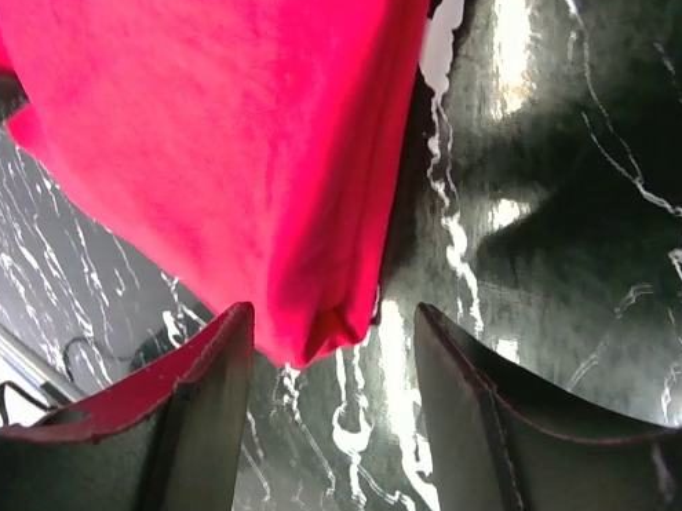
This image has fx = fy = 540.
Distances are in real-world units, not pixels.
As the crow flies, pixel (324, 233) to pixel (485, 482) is 8.9 cm.
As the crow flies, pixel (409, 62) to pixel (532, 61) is 2.8 cm.
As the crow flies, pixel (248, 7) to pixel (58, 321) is 45.0 cm.
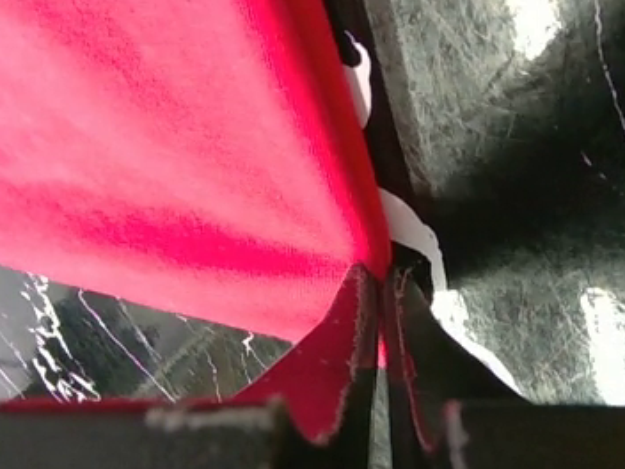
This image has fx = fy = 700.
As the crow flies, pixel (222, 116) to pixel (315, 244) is 3.2 cm.
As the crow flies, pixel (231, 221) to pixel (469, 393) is 8.7 cm.
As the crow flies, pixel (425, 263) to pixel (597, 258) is 3.7 cm.
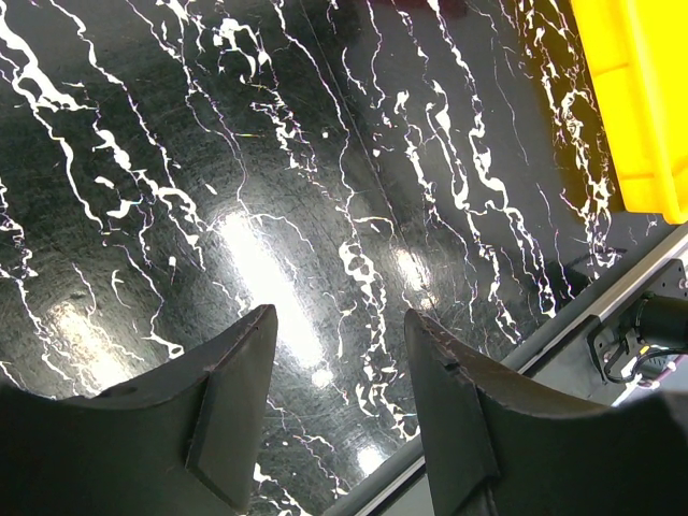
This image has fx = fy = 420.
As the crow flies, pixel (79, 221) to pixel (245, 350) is 23.3 cm.
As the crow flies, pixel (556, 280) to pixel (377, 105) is 28.5 cm.
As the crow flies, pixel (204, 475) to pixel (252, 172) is 27.0 cm.
